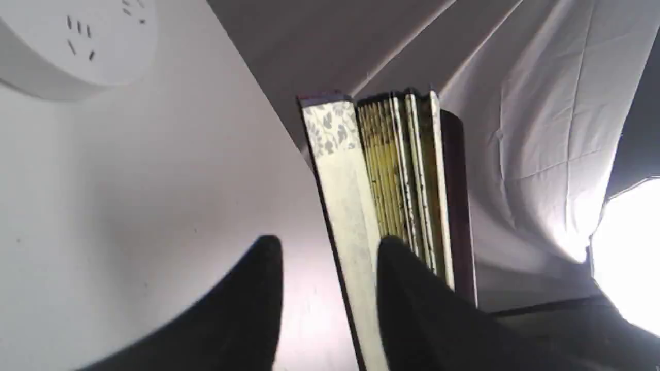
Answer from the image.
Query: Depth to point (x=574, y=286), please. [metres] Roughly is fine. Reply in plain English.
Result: It's about 3.16m away.
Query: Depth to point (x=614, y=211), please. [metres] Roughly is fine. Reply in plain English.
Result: It's about 2.83m away.
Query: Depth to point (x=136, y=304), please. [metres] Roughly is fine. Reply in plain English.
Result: It's about 0.27m away.
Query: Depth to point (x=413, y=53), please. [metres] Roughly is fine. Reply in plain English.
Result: It's about 1.52m away.
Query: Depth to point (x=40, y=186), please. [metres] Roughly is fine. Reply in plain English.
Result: It's about 0.23m away.
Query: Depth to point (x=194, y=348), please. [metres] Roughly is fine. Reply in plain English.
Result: It's about 0.07m away.
